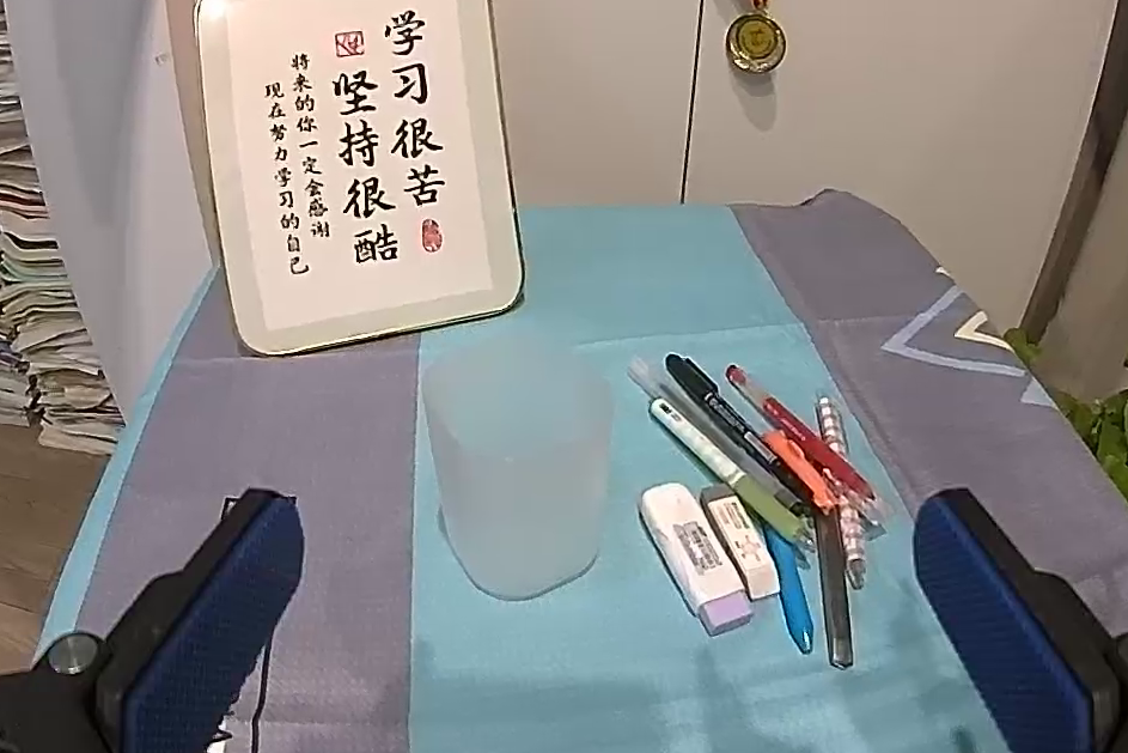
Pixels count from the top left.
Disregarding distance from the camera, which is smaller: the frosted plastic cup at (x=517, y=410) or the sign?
The frosted plastic cup
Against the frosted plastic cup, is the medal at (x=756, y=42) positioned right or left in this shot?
Right
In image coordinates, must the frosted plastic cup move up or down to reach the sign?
Up
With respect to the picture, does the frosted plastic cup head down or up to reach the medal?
Up
